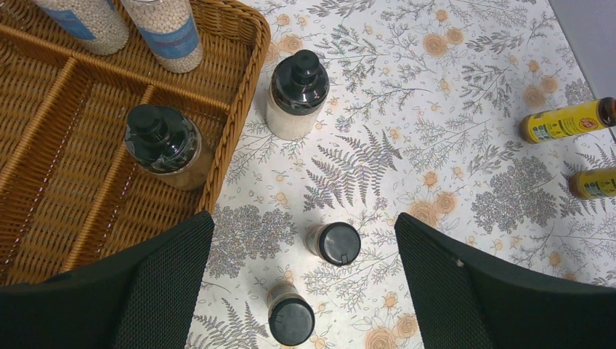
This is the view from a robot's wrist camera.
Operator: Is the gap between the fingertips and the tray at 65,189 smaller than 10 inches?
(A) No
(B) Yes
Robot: (A) No
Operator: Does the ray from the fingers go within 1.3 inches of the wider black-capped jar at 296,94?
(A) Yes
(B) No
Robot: (B) No
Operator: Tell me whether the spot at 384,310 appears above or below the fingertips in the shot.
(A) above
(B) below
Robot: (B) below
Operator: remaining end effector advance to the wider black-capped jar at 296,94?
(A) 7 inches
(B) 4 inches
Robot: (A) 7 inches
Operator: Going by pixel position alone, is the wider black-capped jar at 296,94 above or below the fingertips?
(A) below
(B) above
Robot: (B) above
